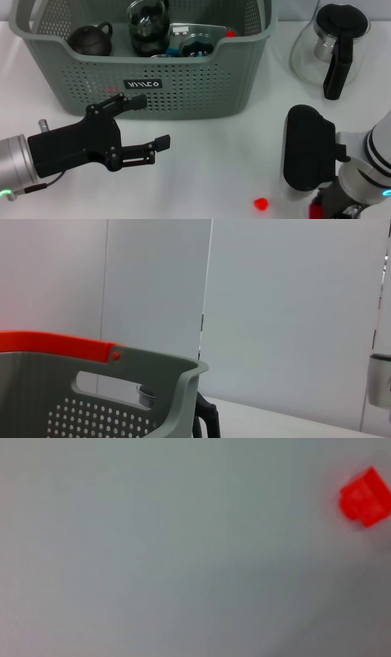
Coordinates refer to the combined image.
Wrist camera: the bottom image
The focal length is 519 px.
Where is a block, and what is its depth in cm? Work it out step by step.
Location: (367, 496)
Endpoints: (350, 479), (380, 521)
Size in pixels = sqrt((380 - 350)^2 + (521 - 479)^2) = 52 px
Real size ≈ 1.7 cm
Distance = focal length * real size / size in pixels = 519 * 1.7 / 52 = 17.0 cm
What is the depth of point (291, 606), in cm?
18.3
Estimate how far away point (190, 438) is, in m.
0.188
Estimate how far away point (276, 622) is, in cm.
18.2
